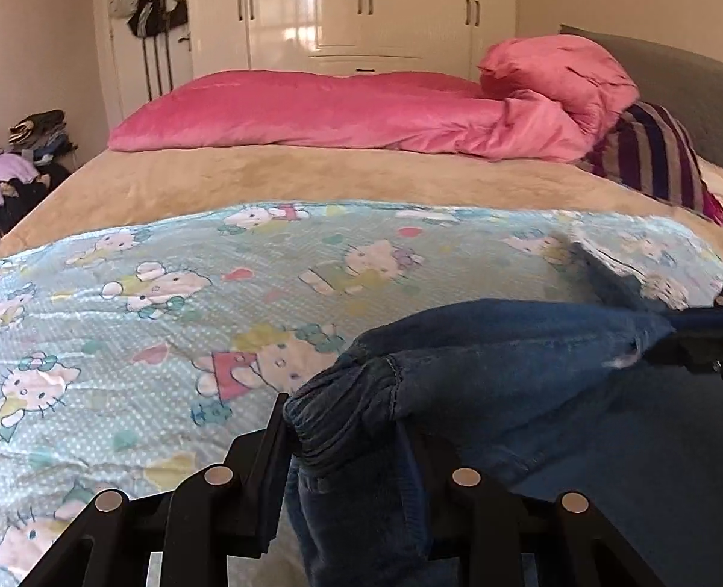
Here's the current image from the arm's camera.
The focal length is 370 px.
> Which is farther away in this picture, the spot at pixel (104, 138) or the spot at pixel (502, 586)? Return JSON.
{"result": "spot at pixel (104, 138)"}
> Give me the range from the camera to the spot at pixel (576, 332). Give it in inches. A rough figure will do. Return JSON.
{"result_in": 6}
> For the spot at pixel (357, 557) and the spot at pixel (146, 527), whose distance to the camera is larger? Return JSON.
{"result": "spot at pixel (357, 557)"}
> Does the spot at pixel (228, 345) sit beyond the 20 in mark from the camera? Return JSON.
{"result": false}
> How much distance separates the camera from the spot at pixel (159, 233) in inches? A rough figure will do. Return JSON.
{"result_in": 18}
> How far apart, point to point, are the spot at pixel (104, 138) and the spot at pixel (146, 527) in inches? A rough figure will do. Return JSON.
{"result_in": 139}
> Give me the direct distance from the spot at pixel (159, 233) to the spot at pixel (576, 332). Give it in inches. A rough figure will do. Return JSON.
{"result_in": 19}
